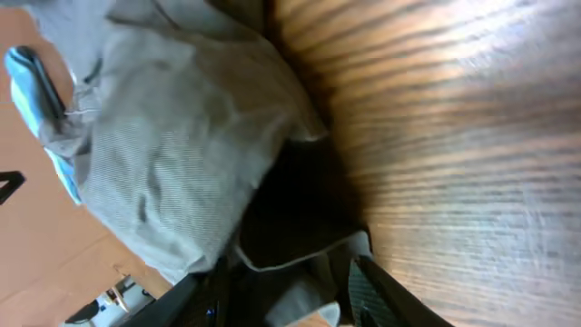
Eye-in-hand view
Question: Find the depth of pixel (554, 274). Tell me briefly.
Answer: Measured from the camera, pixel (554, 274) is 10.7 cm away.

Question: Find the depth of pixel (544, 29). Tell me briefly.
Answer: Measured from the camera, pixel (544, 29) is 8.3 cm away.

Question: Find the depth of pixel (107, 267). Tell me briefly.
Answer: Measured from the camera, pixel (107, 267) is 91.4 cm away.

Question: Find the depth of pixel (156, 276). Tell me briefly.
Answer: Measured from the camera, pixel (156, 276) is 65.6 cm away.

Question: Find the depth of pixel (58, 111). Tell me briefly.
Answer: Measured from the camera, pixel (58, 111) is 56.2 cm away.

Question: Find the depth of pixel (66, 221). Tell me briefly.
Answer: Measured from the camera, pixel (66, 221) is 80.5 cm away.

